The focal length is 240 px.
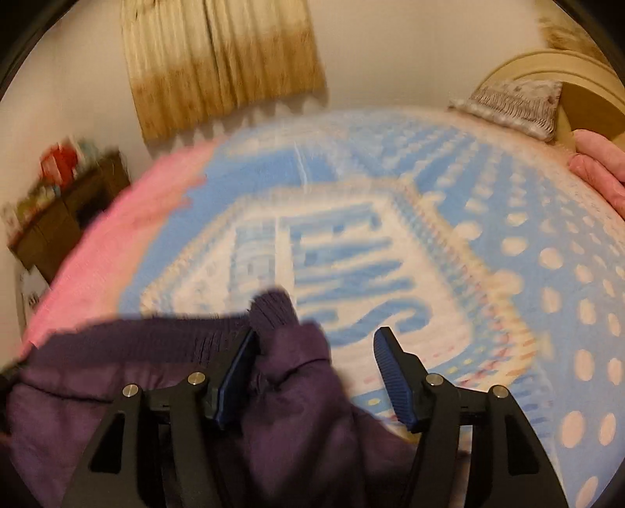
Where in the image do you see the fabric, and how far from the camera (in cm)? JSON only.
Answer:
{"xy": [305, 410], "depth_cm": 8.7}

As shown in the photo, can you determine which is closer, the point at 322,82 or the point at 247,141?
the point at 247,141

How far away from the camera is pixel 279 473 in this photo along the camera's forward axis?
65mm

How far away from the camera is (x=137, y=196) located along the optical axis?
0.54 m

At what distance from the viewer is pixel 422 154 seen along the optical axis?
0.40 m

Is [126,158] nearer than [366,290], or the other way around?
[366,290]

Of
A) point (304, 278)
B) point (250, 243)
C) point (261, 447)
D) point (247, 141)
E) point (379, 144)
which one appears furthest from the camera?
point (247, 141)

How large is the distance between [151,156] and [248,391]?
6.896ft

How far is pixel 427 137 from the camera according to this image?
1.612 ft

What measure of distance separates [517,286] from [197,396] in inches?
9.04

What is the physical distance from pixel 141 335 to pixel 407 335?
20.4cm

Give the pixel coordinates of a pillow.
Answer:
[516, 106]

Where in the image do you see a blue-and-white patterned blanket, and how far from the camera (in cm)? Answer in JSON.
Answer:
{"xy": [430, 235], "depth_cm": 21.9}

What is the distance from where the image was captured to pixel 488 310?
0.481 feet

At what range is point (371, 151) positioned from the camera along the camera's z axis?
43.1 centimetres

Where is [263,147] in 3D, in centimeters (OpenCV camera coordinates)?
(-14.0, -33.9, 59.7)

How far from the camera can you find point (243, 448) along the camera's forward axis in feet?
0.25

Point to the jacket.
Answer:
(274,313)

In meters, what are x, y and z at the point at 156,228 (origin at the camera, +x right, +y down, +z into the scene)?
(-0.263, -0.068, 0.336)

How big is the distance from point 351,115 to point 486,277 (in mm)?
950

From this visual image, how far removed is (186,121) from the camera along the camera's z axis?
1.33m
